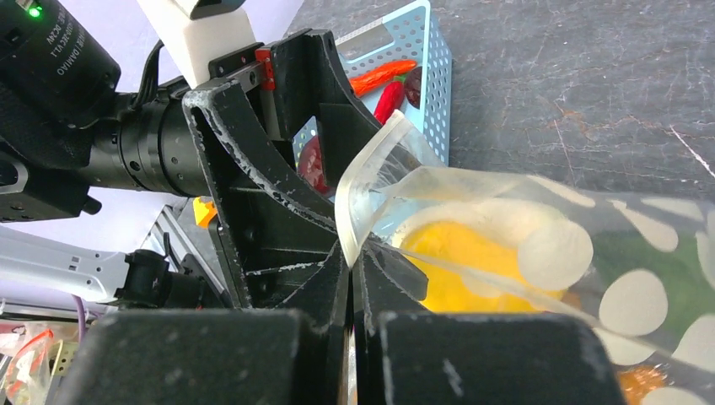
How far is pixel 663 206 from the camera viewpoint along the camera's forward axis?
0.925 ft

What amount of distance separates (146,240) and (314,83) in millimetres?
776

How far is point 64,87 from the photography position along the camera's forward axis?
0.154m

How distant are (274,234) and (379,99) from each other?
393 mm

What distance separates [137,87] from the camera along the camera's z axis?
70.9cm

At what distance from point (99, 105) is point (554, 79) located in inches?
15.42

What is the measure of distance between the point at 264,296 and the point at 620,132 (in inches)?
13.12

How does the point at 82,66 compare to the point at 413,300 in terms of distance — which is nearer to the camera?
the point at 413,300

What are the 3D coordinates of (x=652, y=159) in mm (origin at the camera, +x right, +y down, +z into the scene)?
(244, -36, 297)

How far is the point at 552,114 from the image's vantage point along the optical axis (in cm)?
36.2

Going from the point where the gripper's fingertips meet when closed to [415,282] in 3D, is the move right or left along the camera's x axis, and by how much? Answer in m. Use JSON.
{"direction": "right", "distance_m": 0.027}

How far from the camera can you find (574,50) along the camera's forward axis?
1.217ft

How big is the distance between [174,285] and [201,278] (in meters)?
0.050

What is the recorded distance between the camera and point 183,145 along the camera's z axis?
17.5cm

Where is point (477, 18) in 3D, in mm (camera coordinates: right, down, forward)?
(156, -237, 464)

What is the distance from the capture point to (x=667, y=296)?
0.849 feet

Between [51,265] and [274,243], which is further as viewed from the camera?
[51,265]

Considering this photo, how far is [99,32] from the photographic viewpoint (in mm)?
642

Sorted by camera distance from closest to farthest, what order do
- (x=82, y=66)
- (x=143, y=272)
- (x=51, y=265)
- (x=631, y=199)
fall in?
(x=82, y=66) < (x=631, y=199) < (x=51, y=265) < (x=143, y=272)

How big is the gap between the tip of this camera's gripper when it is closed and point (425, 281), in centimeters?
4.0

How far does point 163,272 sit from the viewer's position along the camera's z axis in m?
0.546

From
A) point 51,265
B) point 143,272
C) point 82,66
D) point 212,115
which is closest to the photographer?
point 212,115

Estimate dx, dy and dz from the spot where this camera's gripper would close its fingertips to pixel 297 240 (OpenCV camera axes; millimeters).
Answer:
(-24, -1, 8)

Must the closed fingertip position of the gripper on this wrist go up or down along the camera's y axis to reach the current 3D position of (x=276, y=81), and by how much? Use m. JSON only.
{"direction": "up", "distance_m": 0.078}

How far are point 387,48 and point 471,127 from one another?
0.526 ft

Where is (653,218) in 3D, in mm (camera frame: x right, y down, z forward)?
(233, 11, 283)

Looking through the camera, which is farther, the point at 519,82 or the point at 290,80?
the point at 519,82
